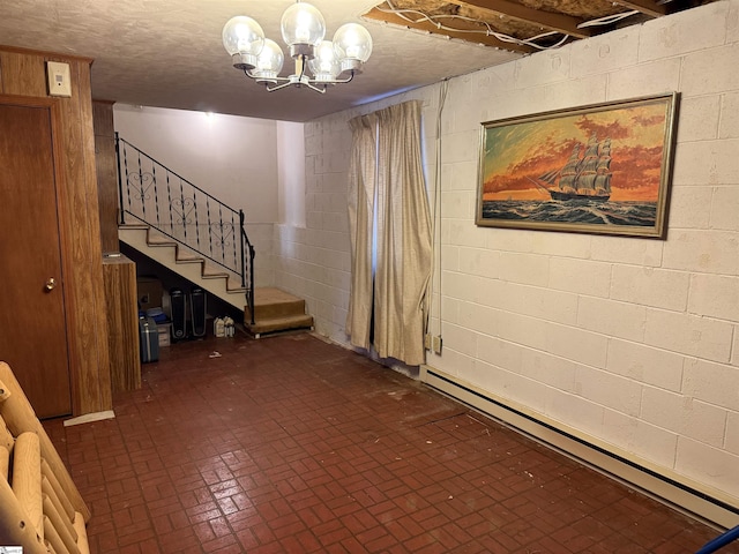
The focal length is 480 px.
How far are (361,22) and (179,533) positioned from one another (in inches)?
108

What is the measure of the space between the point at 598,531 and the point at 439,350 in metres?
1.86

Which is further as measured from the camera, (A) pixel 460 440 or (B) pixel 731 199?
(A) pixel 460 440

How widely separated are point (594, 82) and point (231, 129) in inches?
206

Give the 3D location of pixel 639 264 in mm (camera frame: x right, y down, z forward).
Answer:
(1458, -66, 2602)

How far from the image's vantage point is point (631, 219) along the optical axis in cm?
260

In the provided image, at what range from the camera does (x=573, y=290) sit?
2959 millimetres

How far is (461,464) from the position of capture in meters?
2.95

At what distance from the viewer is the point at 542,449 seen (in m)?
3.14

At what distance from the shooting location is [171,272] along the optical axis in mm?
6539

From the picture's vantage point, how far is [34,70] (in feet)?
10.4

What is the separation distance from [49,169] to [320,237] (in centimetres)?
299

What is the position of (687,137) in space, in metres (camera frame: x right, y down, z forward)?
(1.56, -0.68, 2.36)

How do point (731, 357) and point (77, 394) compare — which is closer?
point (731, 357)

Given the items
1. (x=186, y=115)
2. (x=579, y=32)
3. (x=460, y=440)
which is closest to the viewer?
(x=579, y=32)

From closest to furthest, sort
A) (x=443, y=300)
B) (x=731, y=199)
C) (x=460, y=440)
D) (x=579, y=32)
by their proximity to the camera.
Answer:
(x=731, y=199) < (x=579, y=32) < (x=460, y=440) < (x=443, y=300)

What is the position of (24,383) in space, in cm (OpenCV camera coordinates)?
(-240, 74, 335)

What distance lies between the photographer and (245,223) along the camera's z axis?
6984 millimetres

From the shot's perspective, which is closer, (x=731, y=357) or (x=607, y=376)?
(x=731, y=357)

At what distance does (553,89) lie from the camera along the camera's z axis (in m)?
2.98

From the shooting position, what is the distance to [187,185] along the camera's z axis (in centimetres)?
654

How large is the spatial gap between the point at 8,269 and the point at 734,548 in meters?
4.44

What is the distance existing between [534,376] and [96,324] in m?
3.15
